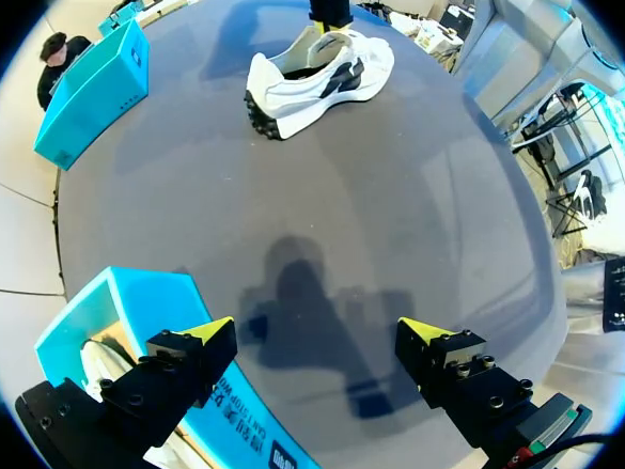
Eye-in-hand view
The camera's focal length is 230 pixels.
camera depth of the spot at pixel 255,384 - 9.3 in
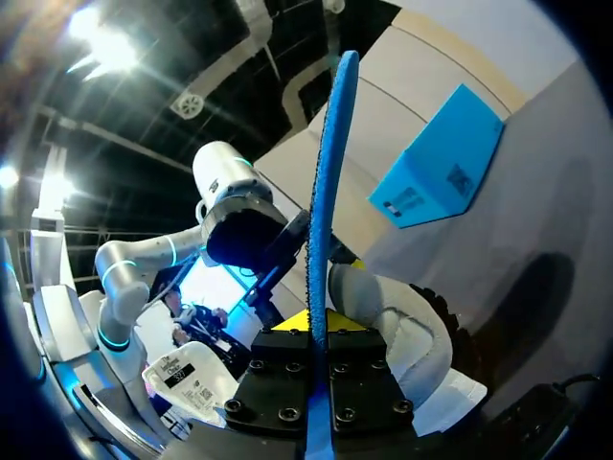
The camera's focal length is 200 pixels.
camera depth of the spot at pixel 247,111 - 146.5 in
